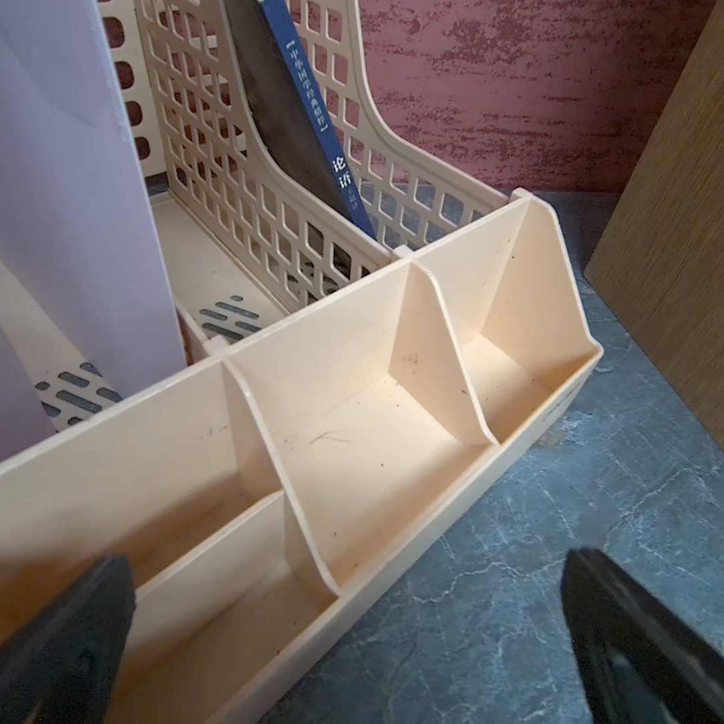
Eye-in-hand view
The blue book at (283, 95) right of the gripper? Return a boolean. False
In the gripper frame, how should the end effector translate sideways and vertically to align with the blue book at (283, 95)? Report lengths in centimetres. 2.4 centimetres left / 8.1 centimetres up
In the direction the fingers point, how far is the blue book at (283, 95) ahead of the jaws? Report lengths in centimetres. 12.3 centimetres
